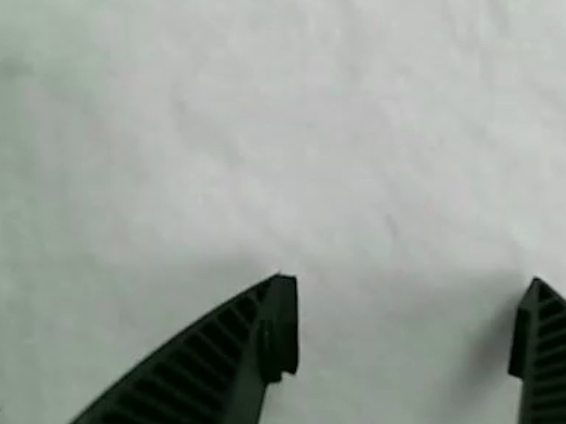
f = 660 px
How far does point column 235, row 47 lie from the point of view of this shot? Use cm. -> 14.9
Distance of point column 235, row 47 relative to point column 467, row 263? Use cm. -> 6.9
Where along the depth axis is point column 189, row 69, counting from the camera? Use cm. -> 15.1
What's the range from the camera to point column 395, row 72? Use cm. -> 13.9
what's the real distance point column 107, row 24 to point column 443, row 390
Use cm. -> 11.0
